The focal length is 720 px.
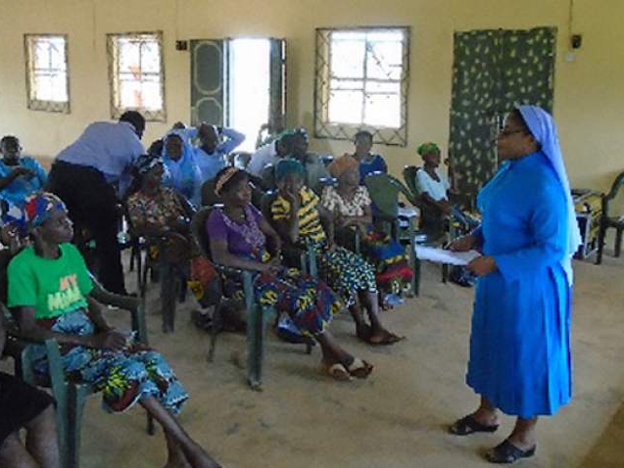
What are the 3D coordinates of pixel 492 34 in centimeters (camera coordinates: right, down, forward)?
(168, -186, 675)

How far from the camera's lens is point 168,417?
2521mm

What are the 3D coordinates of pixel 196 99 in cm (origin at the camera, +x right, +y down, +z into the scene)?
(-144, -167, 901)

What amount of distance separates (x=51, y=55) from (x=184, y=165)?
7605 mm

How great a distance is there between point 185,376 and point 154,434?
601 mm

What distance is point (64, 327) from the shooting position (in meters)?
2.71

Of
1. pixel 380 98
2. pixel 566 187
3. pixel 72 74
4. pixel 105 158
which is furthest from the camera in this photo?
pixel 72 74

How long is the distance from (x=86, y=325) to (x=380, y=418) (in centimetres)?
129

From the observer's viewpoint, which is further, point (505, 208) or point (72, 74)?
point (72, 74)

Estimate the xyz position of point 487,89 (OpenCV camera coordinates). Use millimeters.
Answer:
(1668, -1375, 6882)

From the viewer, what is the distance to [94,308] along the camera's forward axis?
111 inches

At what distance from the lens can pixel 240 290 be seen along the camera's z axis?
11.7 ft

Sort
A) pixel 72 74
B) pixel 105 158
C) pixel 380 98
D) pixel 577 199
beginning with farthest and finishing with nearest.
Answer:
pixel 72 74 > pixel 380 98 > pixel 577 199 > pixel 105 158

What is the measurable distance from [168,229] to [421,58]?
3973mm

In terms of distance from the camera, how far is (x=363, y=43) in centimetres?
777

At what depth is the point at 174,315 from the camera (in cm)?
429

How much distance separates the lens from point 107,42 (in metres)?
10.5

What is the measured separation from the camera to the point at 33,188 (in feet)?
16.4

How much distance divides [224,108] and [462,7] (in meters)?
3.13

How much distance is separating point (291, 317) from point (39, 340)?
1272mm

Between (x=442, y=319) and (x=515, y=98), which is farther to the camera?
(x=515, y=98)

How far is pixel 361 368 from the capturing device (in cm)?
350
